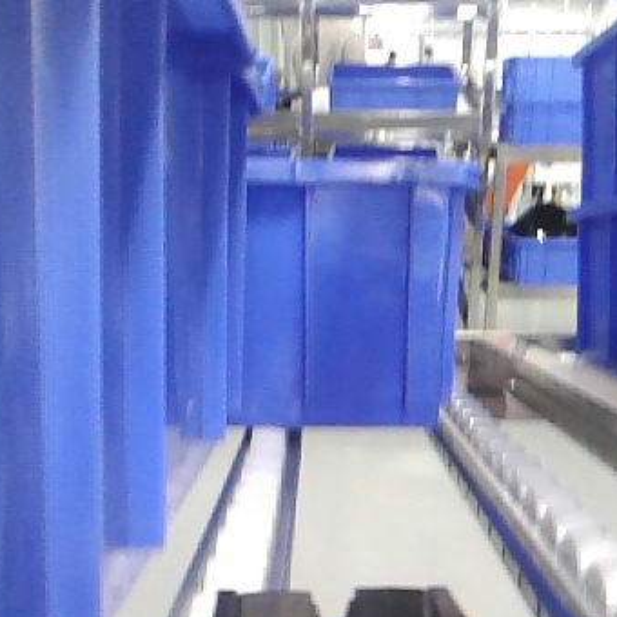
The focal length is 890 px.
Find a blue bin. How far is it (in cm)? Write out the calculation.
Location: (354, 240)
Edge pixels: (345, 423), (363, 160)
Apparent size = sqrt((363 - 345)^2 + (423 - 160)^2) = 264 px
True size: about 17.3 cm
Depth = focal length * true size / apparent size = 890 * 17.3 / 264 = 58.3 cm
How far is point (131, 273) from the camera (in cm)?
26.8
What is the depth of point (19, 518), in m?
0.185
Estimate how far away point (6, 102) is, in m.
0.172
